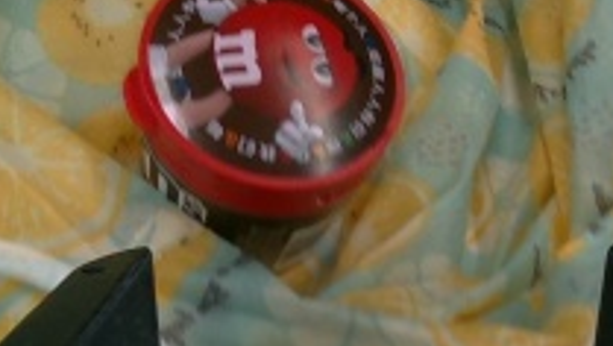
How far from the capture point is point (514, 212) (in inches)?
8.93

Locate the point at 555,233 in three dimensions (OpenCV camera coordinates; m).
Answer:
(0.080, 0.019, 0.201)

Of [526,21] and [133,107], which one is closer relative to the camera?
[133,107]

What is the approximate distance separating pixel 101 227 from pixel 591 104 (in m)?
0.150

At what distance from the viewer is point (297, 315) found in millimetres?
141

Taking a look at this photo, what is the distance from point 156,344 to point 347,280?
98mm

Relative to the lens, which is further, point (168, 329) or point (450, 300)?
point (450, 300)

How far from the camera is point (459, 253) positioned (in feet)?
0.643

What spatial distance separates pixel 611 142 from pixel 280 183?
115 millimetres

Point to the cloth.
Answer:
[438, 329]

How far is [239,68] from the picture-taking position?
0.149 metres

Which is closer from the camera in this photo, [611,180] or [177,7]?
[177,7]

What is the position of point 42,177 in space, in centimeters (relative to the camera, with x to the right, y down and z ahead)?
(-6.2, 0.1, 15.3)

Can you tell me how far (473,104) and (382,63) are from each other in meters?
0.062

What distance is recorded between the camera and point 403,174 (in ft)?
0.663

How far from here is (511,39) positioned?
0.256 metres

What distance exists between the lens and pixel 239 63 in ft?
0.490

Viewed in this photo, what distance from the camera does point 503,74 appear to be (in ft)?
0.828
